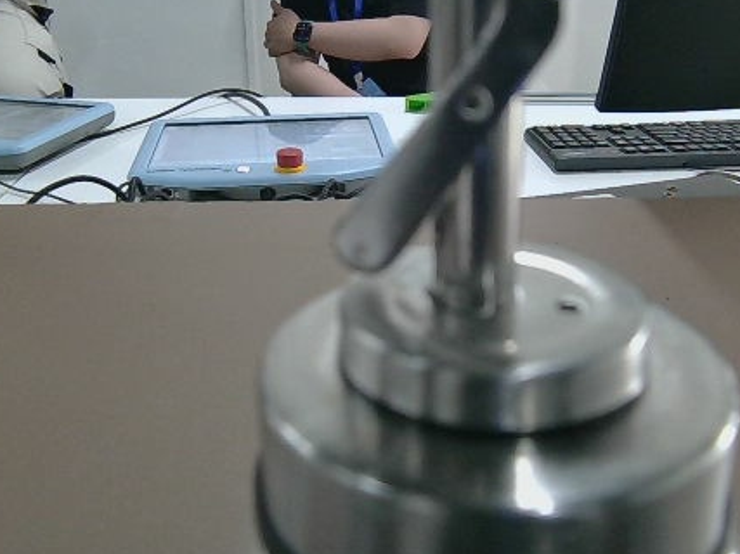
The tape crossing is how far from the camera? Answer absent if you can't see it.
absent
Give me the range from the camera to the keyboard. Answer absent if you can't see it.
1002 mm
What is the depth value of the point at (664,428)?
143 mm
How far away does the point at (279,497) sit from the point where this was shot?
151 mm
